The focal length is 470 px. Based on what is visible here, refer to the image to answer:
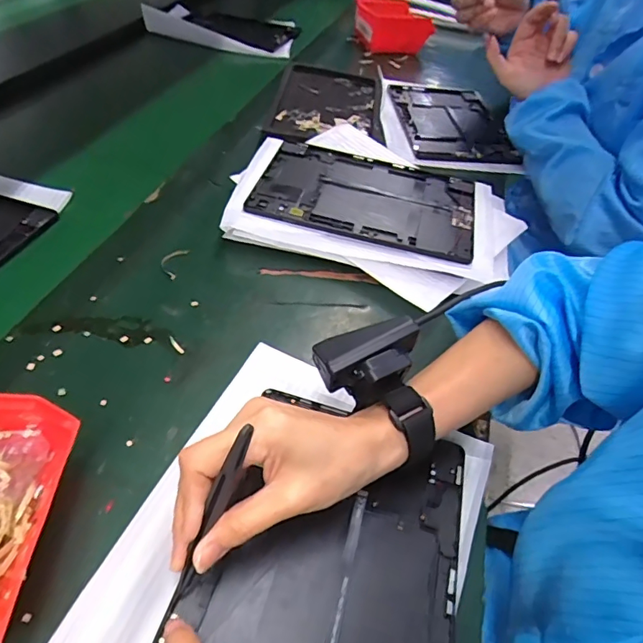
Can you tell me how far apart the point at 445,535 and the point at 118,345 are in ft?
0.931

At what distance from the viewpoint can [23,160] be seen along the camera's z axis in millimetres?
683

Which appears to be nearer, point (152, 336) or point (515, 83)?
point (152, 336)

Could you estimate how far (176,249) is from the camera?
0.474 m

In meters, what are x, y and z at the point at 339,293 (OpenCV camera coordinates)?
(0.017, -0.027, 0.459)

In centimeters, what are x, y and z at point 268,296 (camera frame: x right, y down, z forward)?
(-4.9, -2.4, 44.2)

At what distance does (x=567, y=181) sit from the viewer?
0.565 metres

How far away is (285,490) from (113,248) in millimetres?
311

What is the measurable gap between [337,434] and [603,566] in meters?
0.144

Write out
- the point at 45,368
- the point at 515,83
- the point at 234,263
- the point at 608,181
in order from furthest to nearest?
the point at 515,83, the point at 608,181, the point at 234,263, the point at 45,368

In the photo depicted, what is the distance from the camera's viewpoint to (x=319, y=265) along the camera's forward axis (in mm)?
473

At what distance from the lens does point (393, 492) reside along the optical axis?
1.057ft

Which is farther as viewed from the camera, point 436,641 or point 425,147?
point 425,147

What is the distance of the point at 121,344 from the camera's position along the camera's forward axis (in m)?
0.384

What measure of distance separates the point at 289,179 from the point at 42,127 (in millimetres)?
438

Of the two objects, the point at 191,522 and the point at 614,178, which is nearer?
the point at 191,522

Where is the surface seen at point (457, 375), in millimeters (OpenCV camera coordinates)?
(92, 37, 318)

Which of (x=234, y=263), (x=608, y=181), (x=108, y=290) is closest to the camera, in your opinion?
(x=108, y=290)

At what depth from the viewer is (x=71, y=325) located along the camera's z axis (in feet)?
1.284

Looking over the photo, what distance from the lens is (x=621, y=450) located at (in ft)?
0.760

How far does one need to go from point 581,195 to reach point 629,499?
1.407ft

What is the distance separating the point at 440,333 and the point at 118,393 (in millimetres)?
278

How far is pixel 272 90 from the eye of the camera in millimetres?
715
